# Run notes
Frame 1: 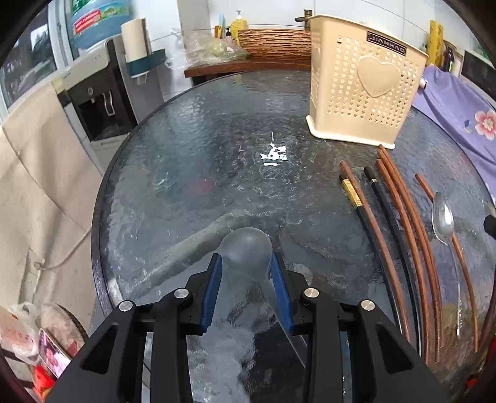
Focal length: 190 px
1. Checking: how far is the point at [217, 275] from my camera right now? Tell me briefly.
The point at [217, 275] sits about 102 millimeters away.
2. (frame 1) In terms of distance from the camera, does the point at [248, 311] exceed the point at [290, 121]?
no
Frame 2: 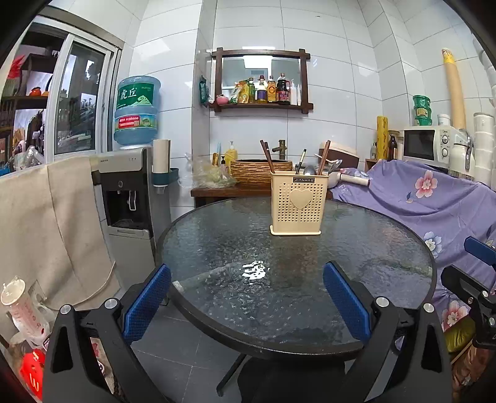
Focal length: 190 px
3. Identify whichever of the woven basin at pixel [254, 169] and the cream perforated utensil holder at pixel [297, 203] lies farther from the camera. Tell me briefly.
The woven basin, by depth.
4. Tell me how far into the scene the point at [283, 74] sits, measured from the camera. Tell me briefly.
The camera is 1133 millimeters from the point at [283, 74].
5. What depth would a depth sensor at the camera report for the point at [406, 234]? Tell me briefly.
Depth: 438 millimeters.
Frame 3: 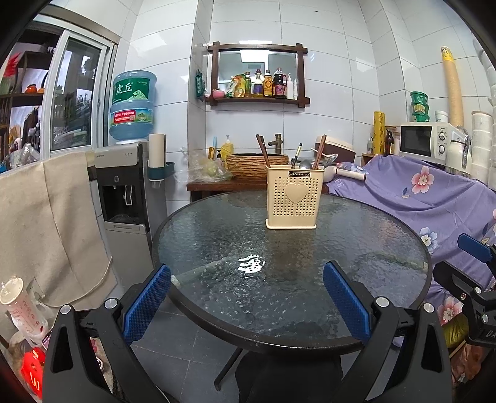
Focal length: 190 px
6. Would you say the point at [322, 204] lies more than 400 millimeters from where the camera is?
yes
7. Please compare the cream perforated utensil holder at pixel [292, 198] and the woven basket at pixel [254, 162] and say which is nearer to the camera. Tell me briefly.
The cream perforated utensil holder is closest.
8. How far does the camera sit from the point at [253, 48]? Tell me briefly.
Approximately 1087 millimeters.
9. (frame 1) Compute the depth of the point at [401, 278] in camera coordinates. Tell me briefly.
It's roughly 108 millimeters from the lens.
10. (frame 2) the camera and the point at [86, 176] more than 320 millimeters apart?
yes
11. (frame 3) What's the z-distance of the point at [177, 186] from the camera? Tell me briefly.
Roughly 1090 millimeters from the viewpoint.
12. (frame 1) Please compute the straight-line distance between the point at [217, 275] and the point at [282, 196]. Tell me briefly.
Straight line: 94 millimeters.
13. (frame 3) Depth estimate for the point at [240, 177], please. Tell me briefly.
It's roughly 1087 millimeters from the lens.
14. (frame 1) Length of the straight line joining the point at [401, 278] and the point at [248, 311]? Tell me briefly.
The distance is about 124 millimeters.
